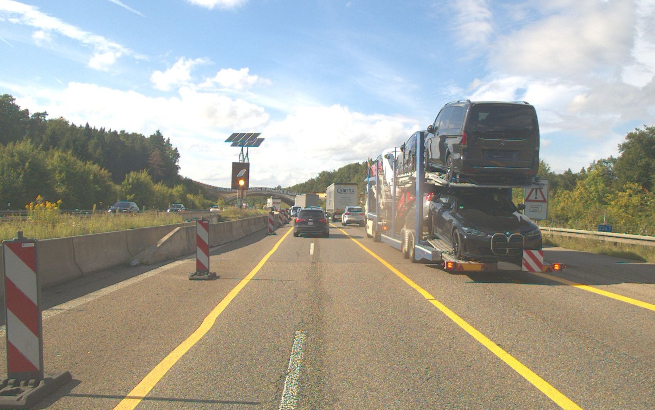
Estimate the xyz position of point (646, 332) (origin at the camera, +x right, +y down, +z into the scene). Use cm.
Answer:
(404, 154, 755)

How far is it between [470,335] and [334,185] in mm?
56850

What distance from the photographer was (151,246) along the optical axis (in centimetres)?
1652

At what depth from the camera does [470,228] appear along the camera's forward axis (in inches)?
499

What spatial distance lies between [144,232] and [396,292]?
949 centimetres

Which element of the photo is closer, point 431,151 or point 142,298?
point 142,298

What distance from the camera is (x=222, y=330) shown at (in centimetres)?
738

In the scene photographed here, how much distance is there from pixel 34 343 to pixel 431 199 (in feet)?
44.8

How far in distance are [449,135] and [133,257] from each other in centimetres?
882

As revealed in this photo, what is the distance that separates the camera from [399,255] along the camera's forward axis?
19.2 metres

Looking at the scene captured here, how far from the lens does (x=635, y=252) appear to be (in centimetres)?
1955

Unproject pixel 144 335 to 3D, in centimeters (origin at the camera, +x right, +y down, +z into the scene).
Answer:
(-216, 147, 706)

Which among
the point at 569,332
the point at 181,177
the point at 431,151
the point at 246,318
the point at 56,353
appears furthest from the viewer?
the point at 431,151

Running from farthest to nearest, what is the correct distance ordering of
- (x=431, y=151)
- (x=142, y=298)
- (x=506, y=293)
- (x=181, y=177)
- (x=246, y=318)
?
(x=431, y=151) > (x=181, y=177) > (x=506, y=293) > (x=142, y=298) > (x=246, y=318)

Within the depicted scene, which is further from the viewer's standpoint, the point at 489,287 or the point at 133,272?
the point at 133,272

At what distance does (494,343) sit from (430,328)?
3.20ft

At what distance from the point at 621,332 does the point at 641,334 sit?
235mm

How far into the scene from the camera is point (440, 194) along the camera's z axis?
16373 mm

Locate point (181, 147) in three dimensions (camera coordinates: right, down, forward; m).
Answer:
(-3.07, -1.15, 12.55)

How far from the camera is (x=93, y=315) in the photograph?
4.89m

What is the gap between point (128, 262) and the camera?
14994 millimetres

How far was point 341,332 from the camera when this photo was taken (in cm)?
742

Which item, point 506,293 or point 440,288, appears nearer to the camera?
point 506,293
